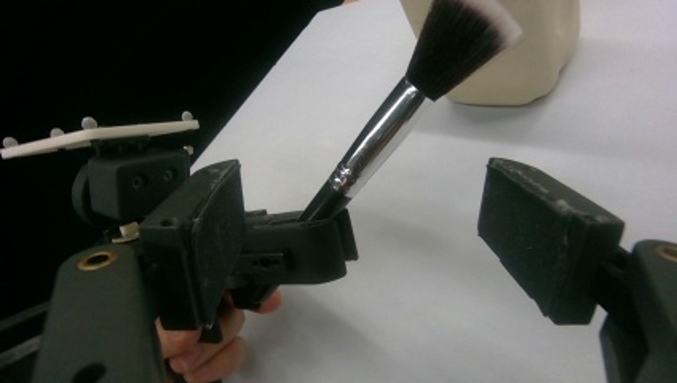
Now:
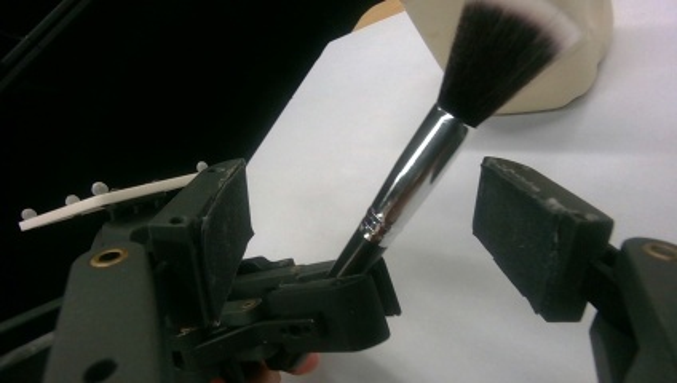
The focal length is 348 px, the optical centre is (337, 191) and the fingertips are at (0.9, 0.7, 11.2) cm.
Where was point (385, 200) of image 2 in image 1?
[353, 156]
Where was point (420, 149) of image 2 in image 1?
[387, 115]
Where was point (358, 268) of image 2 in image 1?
[325, 215]
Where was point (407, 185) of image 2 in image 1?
[374, 144]
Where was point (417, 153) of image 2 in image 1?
[384, 119]
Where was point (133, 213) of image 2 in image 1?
[118, 152]
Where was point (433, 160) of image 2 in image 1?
[398, 125]
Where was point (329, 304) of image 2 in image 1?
[297, 242]
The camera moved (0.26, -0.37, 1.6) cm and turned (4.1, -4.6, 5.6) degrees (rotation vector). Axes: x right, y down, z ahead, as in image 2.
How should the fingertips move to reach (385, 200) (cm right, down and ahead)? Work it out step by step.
Same point in image 1: (353, 156)
Lens distortion: small, but there's too little parallax to triangulate reliably
Depth ≈ 10.5 cm
Right of the camera = (x - centre x) * depth / focal length = (385 - 337) * 10.5 / 348 = 1.4 cm
Down from the camera = (y - centre y) * depth / focal length = (200 - 191) * 10.5 / 348 = 0.3 cm
Offset = (right, down, depth) - fingertips = (1.4, 0.3, 10.5) - (0.9, 0.7, 11.2) = (0.5, -0.4, -0.7) cm
Would closing now pinch that exact spot? yes
